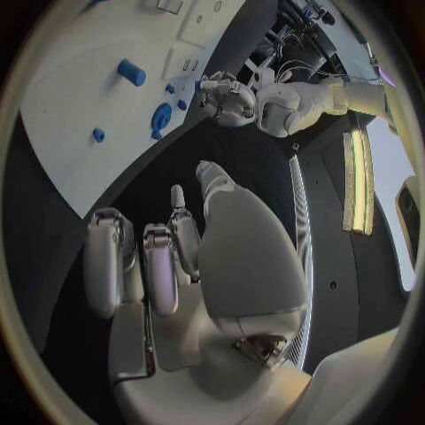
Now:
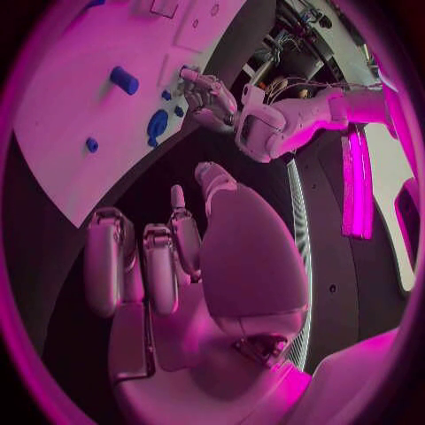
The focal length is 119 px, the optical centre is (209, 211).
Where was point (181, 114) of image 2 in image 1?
[184, 108]
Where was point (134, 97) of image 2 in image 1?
[140, 89]
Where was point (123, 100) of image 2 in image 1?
[130, 92]
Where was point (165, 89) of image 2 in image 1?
[169, 83]
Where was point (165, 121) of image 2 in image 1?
[168, 114]
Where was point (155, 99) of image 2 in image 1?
[159, 92]
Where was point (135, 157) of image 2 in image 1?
[139, 148]
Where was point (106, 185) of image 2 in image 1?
[112, 175]
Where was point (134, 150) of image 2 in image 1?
[139, 141]
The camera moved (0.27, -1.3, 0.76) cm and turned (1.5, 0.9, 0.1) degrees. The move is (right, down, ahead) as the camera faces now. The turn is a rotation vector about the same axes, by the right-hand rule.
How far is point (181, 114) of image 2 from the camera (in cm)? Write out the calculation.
In image 1: (184, 108)
Lens distortion: too large to triangulate
Estimated depth: about 30.1 cm
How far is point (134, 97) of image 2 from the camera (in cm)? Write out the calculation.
In image 1: (140, 89)
Lens distortion: too large to triangulate
Estimated depth: about 13.5 cm
